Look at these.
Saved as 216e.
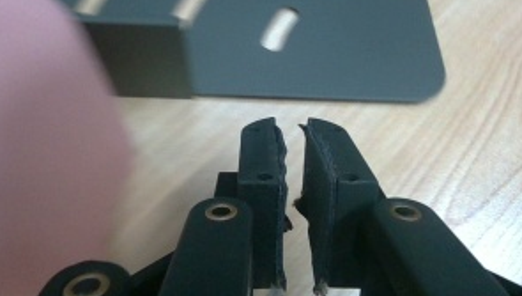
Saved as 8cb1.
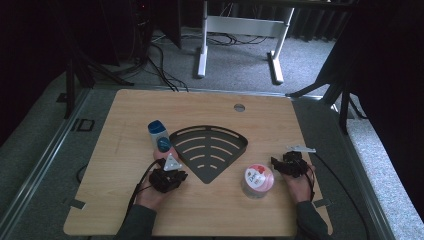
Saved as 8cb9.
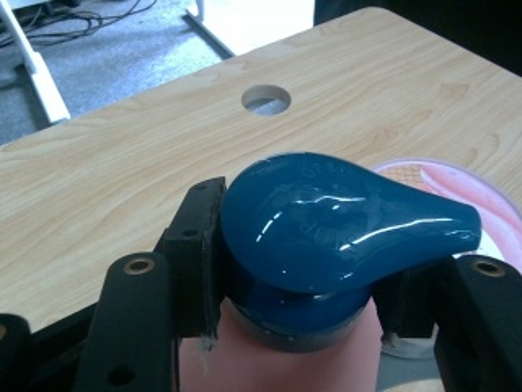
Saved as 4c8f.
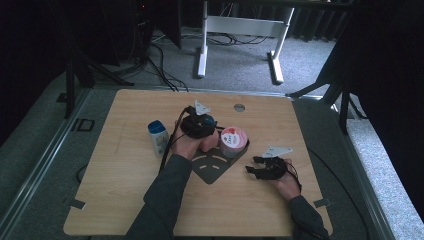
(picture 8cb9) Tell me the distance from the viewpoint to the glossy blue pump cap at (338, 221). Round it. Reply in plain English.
I'd estimate 7 cm.

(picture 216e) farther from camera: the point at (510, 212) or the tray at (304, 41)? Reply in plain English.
Probably the tray at (304, 41).

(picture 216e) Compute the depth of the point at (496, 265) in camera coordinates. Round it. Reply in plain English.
I'd say 13 cm.

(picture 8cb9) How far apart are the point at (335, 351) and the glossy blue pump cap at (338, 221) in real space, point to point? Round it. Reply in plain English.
roughly 4 cm

